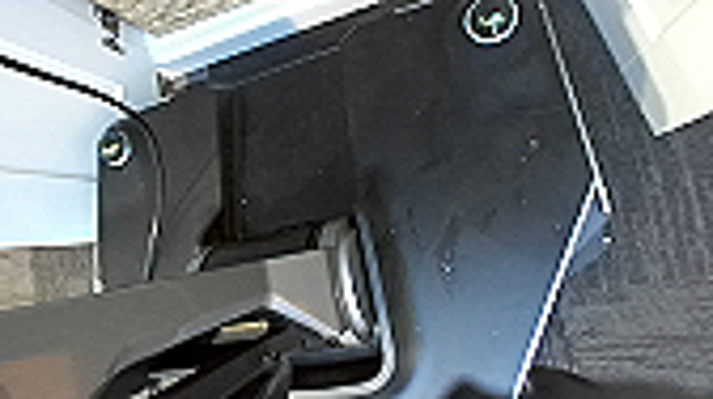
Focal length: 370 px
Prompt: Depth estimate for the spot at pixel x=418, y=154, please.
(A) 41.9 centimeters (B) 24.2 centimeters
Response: A

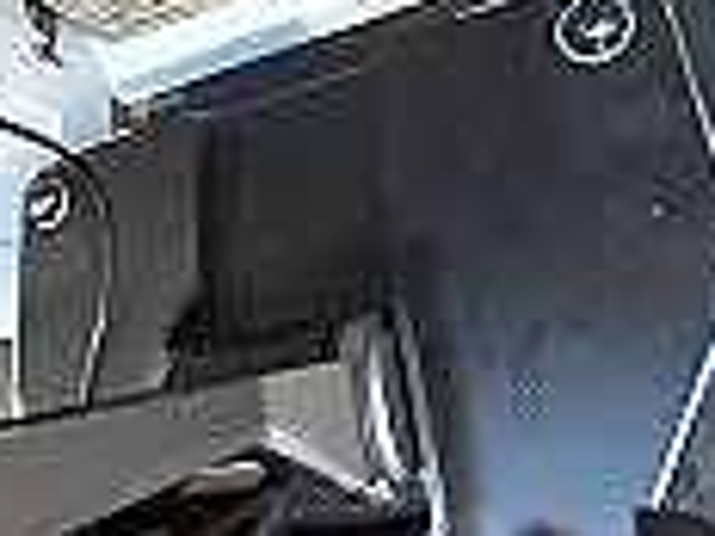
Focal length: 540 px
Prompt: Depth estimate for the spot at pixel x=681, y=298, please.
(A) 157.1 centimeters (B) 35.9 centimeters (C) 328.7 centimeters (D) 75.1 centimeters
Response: B

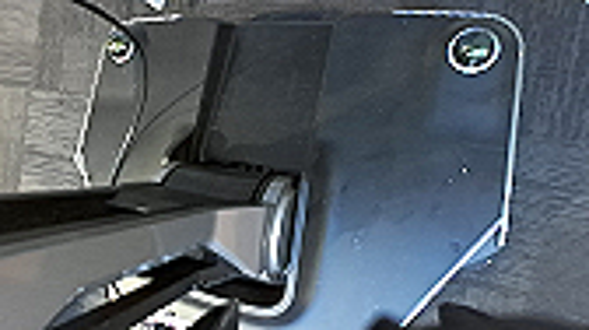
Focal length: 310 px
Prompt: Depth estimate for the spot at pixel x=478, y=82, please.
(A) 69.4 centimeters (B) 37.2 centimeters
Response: B

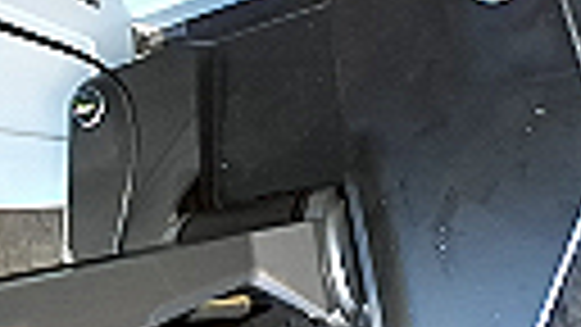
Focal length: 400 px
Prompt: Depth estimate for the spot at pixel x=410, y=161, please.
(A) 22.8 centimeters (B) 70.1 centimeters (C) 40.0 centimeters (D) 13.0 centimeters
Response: C

